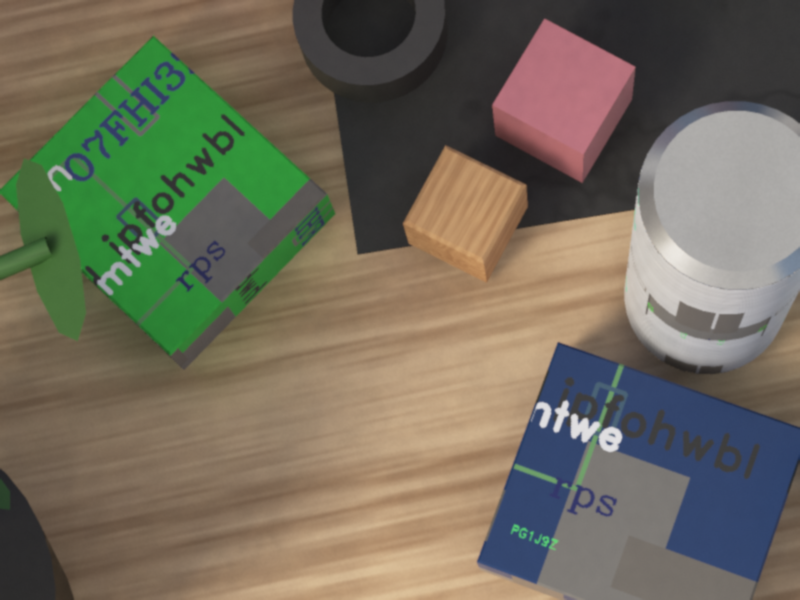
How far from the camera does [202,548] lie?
0.687 metres

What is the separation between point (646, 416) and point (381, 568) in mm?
101

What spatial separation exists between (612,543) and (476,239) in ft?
0.349

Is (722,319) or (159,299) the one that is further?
(159,299)

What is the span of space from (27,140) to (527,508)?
21.9cm

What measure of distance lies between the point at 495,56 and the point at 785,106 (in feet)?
0.327

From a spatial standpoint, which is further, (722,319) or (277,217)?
(277,217)

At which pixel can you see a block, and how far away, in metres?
[563,100], 0.674 metres

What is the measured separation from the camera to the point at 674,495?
650 mm

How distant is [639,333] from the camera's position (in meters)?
0.678

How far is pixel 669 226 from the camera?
1.842 feet

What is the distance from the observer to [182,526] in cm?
68.9

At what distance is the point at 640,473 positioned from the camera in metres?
0.653

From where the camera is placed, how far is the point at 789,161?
56.3 cm

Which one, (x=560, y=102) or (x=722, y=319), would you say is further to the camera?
(x=560, y=102)

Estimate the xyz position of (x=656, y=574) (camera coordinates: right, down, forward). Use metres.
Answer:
(0.079, 0.085, 0.646)

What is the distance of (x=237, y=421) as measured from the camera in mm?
696

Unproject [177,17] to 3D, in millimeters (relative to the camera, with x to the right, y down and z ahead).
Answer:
(-78, -99, 728)

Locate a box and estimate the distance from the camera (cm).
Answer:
[176,201], 68.5 cm
